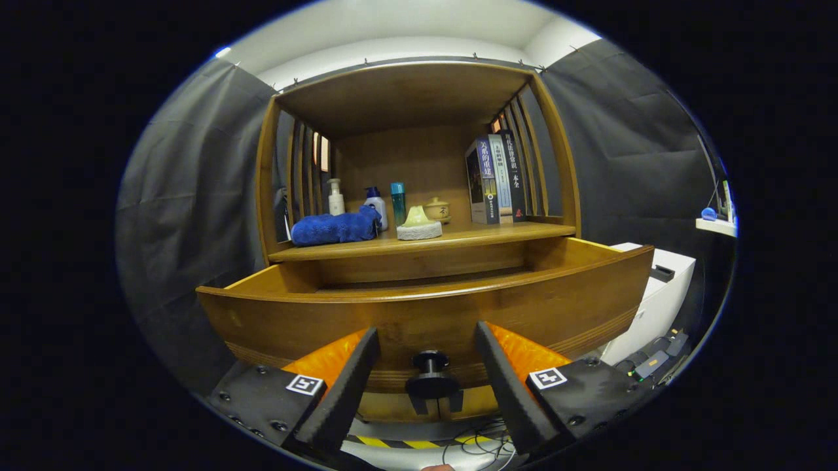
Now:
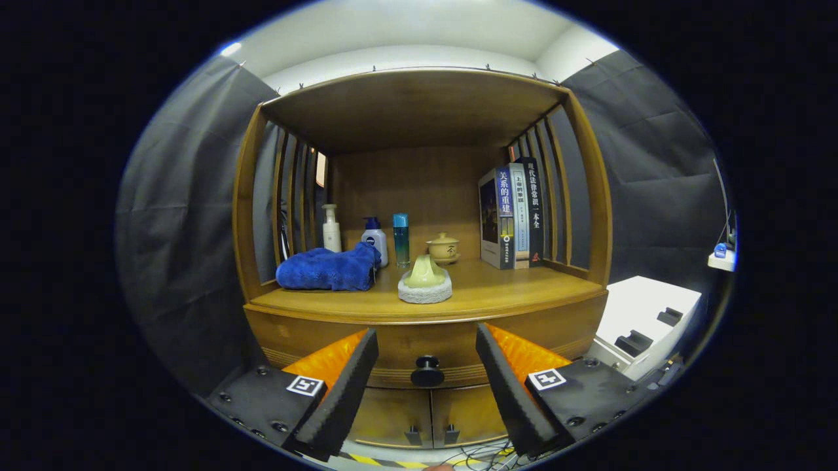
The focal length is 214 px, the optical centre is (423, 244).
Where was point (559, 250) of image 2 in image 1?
[538, 205]
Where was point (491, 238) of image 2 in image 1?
[478, 199]
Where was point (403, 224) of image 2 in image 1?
[400, 190]
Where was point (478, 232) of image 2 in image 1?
[467, 197]
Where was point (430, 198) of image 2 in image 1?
[423, 170]
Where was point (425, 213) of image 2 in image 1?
[419, 183]
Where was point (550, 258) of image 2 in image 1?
[532, 213]
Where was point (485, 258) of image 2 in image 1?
[475, 218]
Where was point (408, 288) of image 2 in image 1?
[404, 227]
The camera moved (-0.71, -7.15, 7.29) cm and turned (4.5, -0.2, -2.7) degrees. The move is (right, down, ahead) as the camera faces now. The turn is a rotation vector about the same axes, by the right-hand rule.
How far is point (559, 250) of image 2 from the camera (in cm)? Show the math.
Same point in image 1: (538, 205)
Lens distortion: too large to triangulate
Depth by eye ≈ 38.8 cm
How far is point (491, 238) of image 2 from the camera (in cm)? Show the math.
Same point in image 1: (478, 199)
Lens distortion: too large to triangulate
Depth by eye ≈ 50.2 cm
